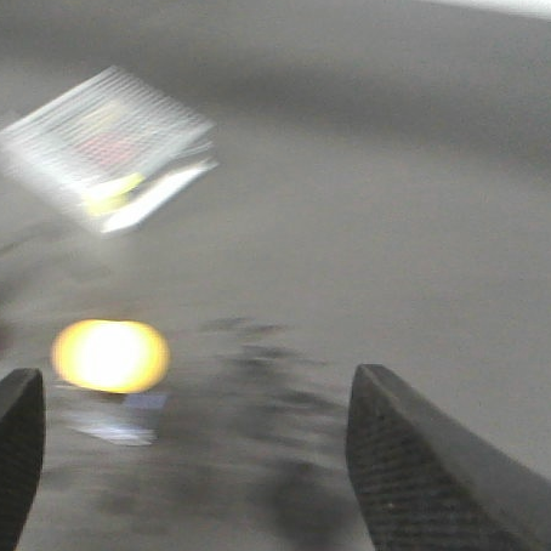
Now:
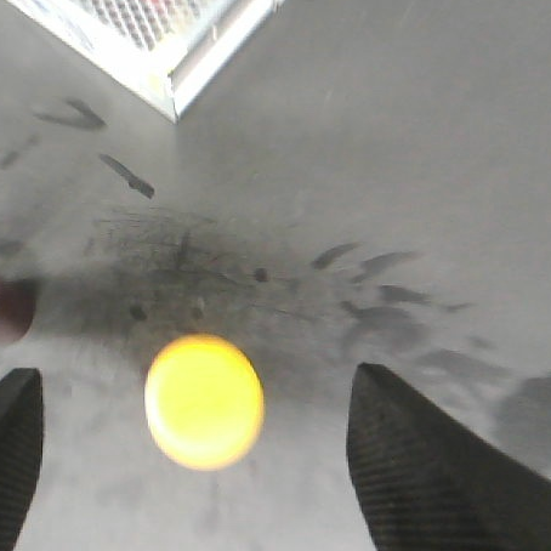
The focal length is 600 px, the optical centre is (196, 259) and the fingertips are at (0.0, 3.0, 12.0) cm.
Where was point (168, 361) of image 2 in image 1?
[94, 334]
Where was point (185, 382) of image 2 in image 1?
[107, 348]
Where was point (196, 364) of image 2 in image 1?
[117, 338]
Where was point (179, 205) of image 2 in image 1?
[115, 288]
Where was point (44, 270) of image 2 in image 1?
[4, 323]
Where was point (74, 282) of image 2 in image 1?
[26, 332]
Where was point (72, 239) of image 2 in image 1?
[29, 305]
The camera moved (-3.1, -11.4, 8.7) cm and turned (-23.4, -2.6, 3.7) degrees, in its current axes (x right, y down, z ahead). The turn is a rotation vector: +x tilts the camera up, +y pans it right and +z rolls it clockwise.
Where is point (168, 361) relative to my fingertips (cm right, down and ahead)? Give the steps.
Same point in image 1: (94, 334)
Lens distortion: small
Corrected for the turn = (94, 334) rotated by (23.4, 2.6, -3.7) degrees = (116, 90)
Disparity in y = 90 - 361 = -271 px
Pixels from centre = 90 - 259 = -169 px
Depth = (focal length * move down - pixels from centre * move ahead) / disparity = (600 * (-11.4) - (-169) * 8.7) / (-271) = (-6840 - (-1470.3)) / (-271) = -5369.7 / (-271) = 19.8 cm
Right of the camera = (x - centre x) * depth / focal length = (168 - 196) * 19.8 / 600 = -0.9 cm
Down from the camera = (y - centre y) * depth / focal length = (361 - 259) * 19.8 / 600 = 3.4 cm
From the fingertips = (right, down, depth) - fingertips = (-0.9, 3.4, 19.8) - (0.0, 3.0, 12.0) = (-0.9, 0.4, 7.8) cm
Between the fingers? no
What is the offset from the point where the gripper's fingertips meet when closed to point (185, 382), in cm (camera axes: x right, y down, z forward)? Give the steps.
Same point in image 1: (107, 348)
Lens distortion: small
Corrected for the turn = (107, 348) rotated by (23.4, 2.6, -3.7) degrees = (131, 104)
Disparity in y = 104 - 382 = -278 px
Pixels from centre = 104 - 259 = -155 px
Depth = (focal length * move down - pixels from centre * move ahead) / disparity = (600 * (-11.4) - (-155) * 8.7) / (-278) = (-6840 - (-1348.5)) / (-278) = -5491.5 / (-278) = 19.8 cm
Right of the camera = (x - centre x) * depth / focal length = (185 - 196) * 19.8 / 600 = -0.4 cm
Down from the camera = (y - centre y) * depth / focal length = (382 - 259) * 19.8 / 600 = 4.1 cm
From the fingertips = (right, down, depth) - fingertips = (-0.4, 4.1, 19.8) - (0.0, 3.0, 12.0) = (-0.4, 1.1, 7.8) cm
Between the fingers? no
